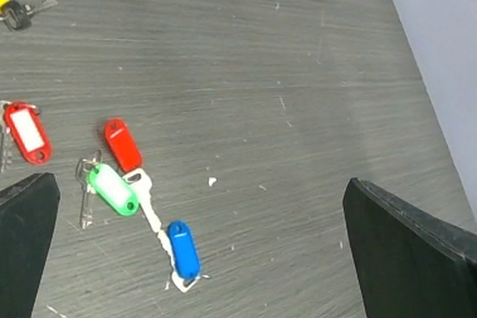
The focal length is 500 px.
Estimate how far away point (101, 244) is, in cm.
36.8
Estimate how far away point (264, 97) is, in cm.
54.5
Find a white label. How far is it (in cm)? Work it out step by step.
Location: (23, 121)
Edges: (17, 110), (36, 149)
Size in the image = sqrt((36 - 17)**2 + (149 - 110)**2) = 43 px
Actual size ~ 3.1 cm
Distance = focal length * actual size / size in the image = 500 * 3.1 / 43 = 36.0 cm
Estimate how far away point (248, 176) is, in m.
0.489
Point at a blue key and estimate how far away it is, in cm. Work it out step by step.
Location: (185, 255)
Edges: (178, 222), (190, 279)
Size in the image = sqrt((190 - 178)**2 + (279 - 222)**2) = 58 px
Actual size ~ 4.8 cm
Distance = focal length * actual size / size in the image = 500 * 4.8 / 58 = 41.4 cm
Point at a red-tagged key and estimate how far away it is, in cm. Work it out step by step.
Location: (118, 136)
Edges: (109, 119), (134, 169)
Size in the image = sqrt((134 - 109)**2 + (169 - 119)**2) = 56 px
Actual size ~ 4.5 cm
Distance = focal length * actual size / size in the image = 500 * 4.5 / 56 = 40.2 cm
